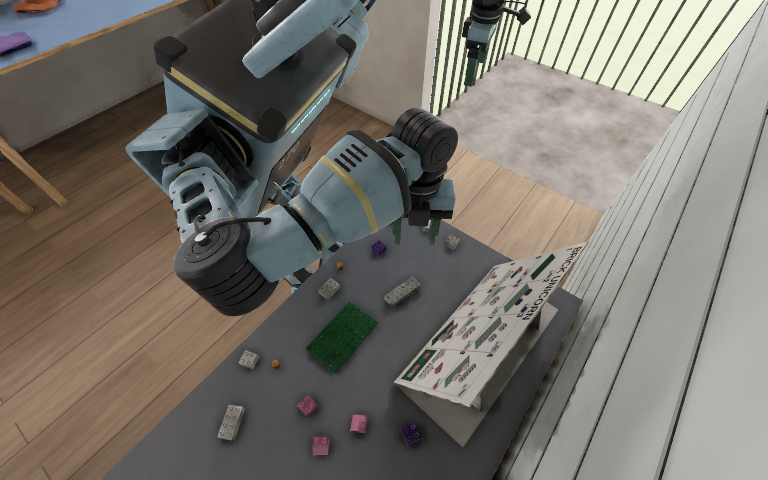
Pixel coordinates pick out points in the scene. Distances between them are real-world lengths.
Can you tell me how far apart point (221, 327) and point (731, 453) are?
178.4cm

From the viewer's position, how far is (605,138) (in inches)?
96.88

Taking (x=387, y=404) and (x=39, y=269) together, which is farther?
(x=39, y=269)

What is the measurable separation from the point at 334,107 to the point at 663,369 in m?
2.642

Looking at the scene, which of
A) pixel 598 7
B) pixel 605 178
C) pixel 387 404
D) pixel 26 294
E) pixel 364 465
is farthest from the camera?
pixel 598 7

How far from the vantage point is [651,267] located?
0.615 m

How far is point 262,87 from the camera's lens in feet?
2.225

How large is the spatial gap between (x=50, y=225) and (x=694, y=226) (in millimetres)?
2783

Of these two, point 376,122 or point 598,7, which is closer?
point 376,122

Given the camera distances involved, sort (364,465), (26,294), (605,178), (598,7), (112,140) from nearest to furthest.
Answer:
(364,465) → (26,294) → (605,178) → (112,140) → (598,7)

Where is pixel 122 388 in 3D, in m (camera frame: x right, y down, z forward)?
(-1.104, 0.627, 1.544)

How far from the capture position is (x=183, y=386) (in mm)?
1547

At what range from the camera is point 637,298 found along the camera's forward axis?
1.923 ft

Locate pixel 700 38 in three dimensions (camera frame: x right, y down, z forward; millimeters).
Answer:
(8020, -5106, 9267)

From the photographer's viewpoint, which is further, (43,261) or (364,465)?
(43,261)

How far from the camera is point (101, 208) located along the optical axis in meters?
2.127

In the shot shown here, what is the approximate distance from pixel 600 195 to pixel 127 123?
3.174 m

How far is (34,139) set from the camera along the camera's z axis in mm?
2441

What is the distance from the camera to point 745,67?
0.859 meters

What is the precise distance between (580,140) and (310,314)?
90.52 inches

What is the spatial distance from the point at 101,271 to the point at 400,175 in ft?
6.812

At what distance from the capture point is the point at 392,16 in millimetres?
1984

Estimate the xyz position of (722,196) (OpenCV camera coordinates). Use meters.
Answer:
(0.465, -0.060, 0.502)
